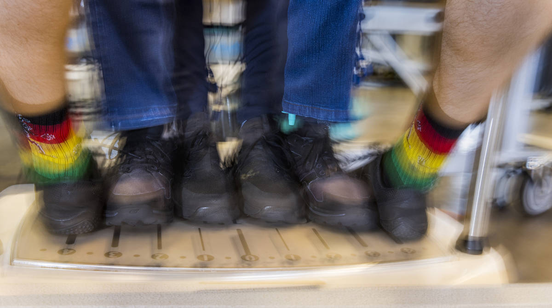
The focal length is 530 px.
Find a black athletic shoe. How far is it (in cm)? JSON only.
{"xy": [203, 178], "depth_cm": 85.1}
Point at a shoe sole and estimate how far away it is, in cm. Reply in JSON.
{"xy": [139, 211], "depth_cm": 80.9}
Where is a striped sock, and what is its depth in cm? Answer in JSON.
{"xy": [419, 154], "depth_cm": 84.2}
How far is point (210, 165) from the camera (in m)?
0.871
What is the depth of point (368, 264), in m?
0.800
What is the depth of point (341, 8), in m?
0.811
